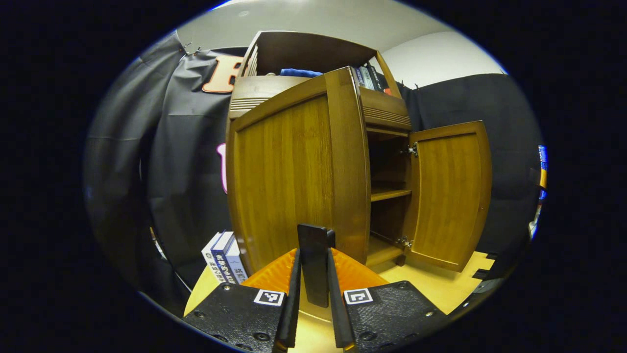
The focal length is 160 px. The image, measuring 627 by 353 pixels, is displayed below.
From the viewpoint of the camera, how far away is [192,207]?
49.5cm

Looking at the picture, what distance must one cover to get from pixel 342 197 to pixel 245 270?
35.7 centimetres

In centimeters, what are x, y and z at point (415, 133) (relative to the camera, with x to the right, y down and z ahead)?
(33.4, -16.9, 40.6)

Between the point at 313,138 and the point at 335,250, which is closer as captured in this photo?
the point at 335,250

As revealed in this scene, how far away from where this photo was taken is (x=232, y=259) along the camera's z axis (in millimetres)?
299

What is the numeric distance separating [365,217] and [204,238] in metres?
0.714

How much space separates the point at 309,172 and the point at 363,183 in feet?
0.199

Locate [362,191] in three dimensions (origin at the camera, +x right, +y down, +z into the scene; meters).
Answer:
(0.047, 0.013, 0.139)

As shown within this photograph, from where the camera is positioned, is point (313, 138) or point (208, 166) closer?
point (313, 138)

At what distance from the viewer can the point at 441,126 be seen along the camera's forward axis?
812mm

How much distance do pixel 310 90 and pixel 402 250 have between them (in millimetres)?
649

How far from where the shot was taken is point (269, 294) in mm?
59

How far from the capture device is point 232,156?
0.280 m

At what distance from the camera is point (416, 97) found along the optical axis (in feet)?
3.107

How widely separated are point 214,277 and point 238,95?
2.353 ft

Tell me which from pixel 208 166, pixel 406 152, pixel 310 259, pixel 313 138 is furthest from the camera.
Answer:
pixel 208 166

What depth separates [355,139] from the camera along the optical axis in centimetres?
13.8

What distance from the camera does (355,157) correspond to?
14.0 cm

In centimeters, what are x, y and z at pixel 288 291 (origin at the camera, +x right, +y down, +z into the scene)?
(-1.4, 7.4, 6.8)

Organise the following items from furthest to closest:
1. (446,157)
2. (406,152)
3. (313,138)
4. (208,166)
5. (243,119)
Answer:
(208,166) > (406,152) > (446,157) > (243,119) > (313,138)

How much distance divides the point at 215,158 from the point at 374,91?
68.3cm

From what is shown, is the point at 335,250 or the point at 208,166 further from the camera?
the point at 208,166

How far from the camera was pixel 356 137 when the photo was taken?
0.137 meters
